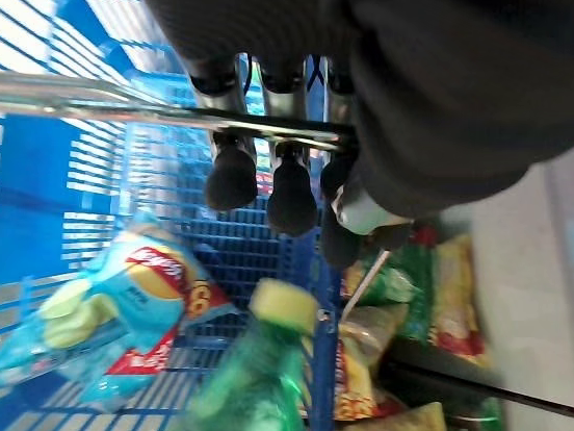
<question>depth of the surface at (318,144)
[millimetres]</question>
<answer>I'd say 127 millimetres.</answer>
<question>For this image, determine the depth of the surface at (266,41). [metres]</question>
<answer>The camera is 0.072 metres from the surface at (266,41).</answer>
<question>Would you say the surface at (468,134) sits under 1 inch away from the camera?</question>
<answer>No.</answer>
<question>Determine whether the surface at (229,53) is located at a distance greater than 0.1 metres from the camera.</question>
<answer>No.</answer>
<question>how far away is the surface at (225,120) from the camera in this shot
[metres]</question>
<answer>The camera is 0.115 metres from the surface at (225,120).</answer>
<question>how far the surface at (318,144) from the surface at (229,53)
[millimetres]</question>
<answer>My estimate is 55 millimetres.</answer>
